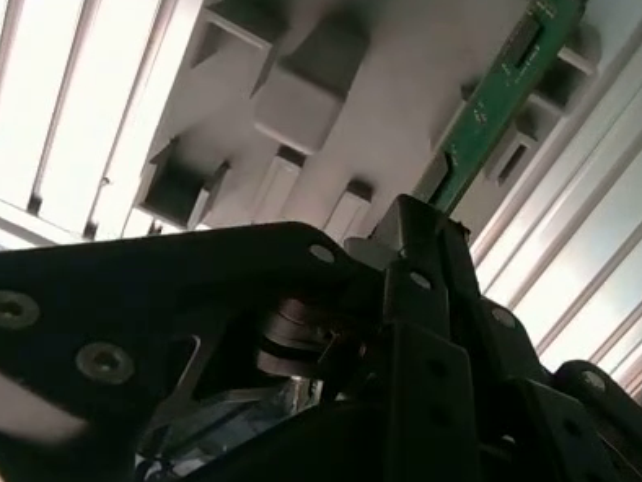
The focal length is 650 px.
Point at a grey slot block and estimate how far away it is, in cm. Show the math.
Pixel: (305, 90)
Edge pixels: (277, 64), (345, 98)
Size in the image = sqrt((345 - 277)^2 + (98 - 64)^2) = 76 px
Physical size ≈ 2.8 cm
Depth = focal length * physical size / size in the image = 650 * 2.8 / 76 = 23.9 cm
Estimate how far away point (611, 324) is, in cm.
45.3
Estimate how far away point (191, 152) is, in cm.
40.2
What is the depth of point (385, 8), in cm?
35.1
